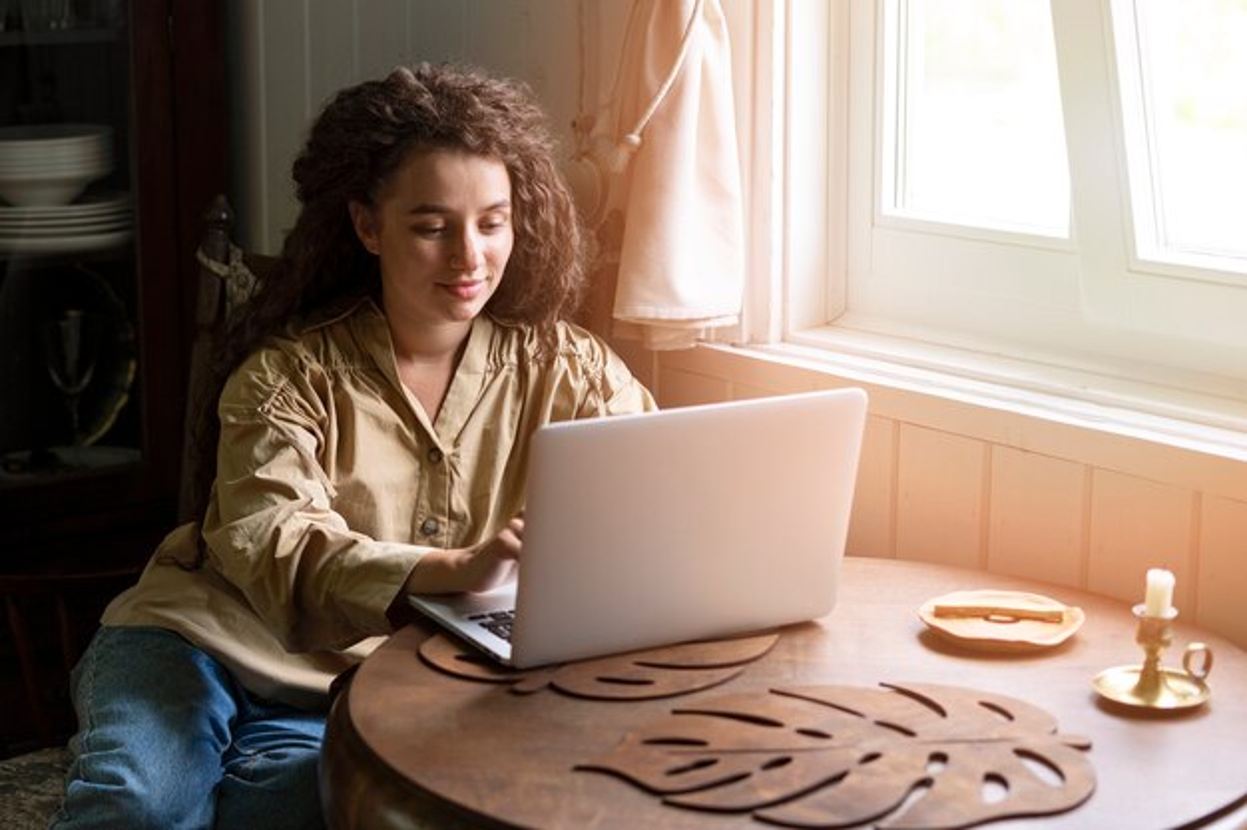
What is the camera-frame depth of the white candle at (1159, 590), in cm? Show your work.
Opposite edges: (1160, 568), (1158, 617)
Physical size across the line of sight ≈ 4.2 cm
Size in pixels = sqrt((1160 - 1158)^2 + (617 - 568)^2) = 49 px
Focal length ≈ 1910 px
Distance from the camera = focal length * physical size / size in pixels = 1910 * 4.2 / 49 = 163.7 cm
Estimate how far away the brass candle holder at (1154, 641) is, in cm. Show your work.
Opposite edges: (1092, 685), (1209, 686)
Physical size across the line of sight ≈ 10.0 cm
Size in pixels = sqrt((1209 - 1092)^2 + (686 - 685)^2) = 117 px
Distance from the camera = focal length * physical size / size in pixels = 1910 * 10.0 / 117 = 163.2 cm
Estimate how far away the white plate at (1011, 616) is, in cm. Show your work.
Opposite edges: (918, 614), (1084, 622)
Physical size across the line of sight ≈ 15.5 cm
Size in pixels = sqrt((1084 - 918)^2 + (622 - 614)^2) = 166 px
Distance from the camera = focal length * physical size / size in pixels = 1910 * 15.5 / 166 = 178.3 cm
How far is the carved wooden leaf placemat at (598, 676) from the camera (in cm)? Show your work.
Opposite edges: (415, 656), (769, 653)
Physical size across the line of sight ≈ 30.9 cm
Size in pixels = sqrt((769 - 415)^2 + (656 - 653)^2) = 354 px
Distance from the camera = focal length * physical size / size in pixels = 1910 * 30.9 / 354 = 166.7 cm
